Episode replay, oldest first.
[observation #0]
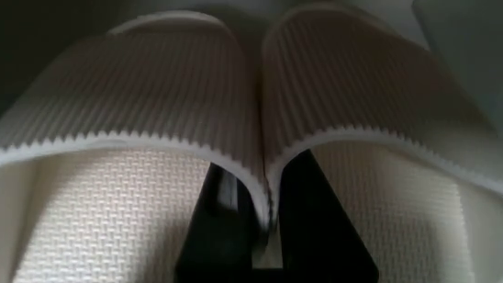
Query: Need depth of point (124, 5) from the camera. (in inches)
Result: 10.2 inches
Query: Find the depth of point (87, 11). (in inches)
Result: 10.1 inches
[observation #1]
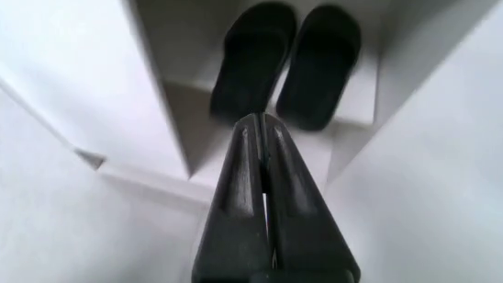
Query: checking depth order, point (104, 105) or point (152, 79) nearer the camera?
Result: Point (152, 79)
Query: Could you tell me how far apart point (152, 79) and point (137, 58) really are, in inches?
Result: 1.2 inches
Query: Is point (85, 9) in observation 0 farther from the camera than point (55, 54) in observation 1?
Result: No
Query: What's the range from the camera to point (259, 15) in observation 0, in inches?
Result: 10.5 inches
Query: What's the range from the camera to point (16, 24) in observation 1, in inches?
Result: 10.4 inches
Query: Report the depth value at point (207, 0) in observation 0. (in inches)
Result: 10.2 inches
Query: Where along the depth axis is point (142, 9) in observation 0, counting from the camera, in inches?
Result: 10.3 inches
